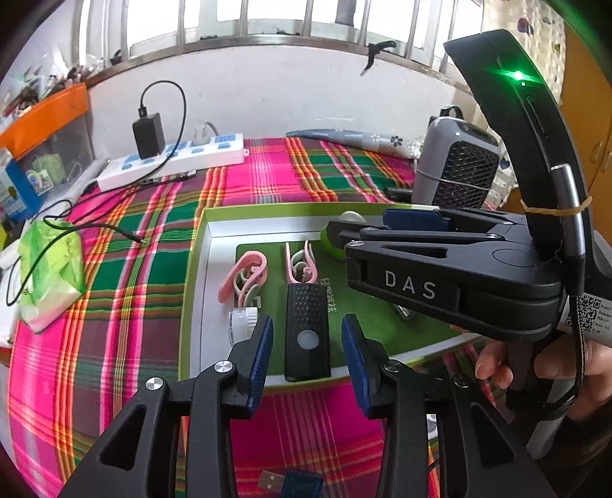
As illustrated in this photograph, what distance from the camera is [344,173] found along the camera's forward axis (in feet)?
1.054

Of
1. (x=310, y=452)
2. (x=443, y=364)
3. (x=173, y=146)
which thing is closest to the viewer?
(x=310, y=452)

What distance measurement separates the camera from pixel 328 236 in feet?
0.527

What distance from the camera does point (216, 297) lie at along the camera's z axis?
171mm

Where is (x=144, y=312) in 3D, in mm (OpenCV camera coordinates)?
(-128, 41, 155)

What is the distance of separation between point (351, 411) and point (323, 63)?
0.601 m

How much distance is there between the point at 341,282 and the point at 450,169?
175mm

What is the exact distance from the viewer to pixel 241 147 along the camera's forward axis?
0.304 m

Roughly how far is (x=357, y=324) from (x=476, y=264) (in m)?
0.065

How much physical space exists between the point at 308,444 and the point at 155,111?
61.6 cm

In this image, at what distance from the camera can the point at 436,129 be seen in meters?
0.194

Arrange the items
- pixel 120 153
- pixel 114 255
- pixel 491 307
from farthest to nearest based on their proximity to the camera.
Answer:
pixel 120 153 → pixel 114 255 → pixel 491 307

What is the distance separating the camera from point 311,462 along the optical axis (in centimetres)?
10.2

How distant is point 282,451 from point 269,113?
577mm

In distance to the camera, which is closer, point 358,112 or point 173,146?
point 173,146

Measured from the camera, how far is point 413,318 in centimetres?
17.3

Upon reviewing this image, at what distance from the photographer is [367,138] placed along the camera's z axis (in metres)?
0.369

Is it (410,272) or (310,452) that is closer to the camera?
(410,272)

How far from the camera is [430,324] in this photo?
170 millimetres

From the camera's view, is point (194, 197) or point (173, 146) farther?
point (173, 146)

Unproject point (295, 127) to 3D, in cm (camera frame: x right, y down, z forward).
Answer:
(-2.1, -31.8, 50.4)

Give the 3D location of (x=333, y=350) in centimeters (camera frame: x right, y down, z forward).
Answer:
(2.0, 6.2, 15.2)

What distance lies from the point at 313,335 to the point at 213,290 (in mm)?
89
